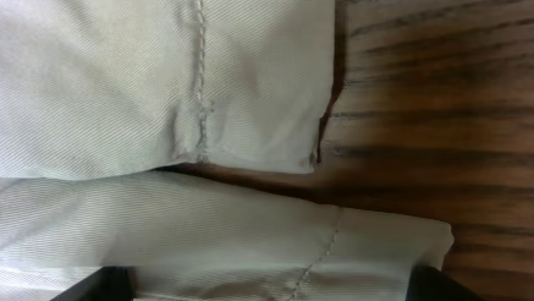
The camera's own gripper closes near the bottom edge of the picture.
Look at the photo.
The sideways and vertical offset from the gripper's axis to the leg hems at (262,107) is 0.002 m left and 0.040 m up.
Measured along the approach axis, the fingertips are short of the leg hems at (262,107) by 0.016 m.
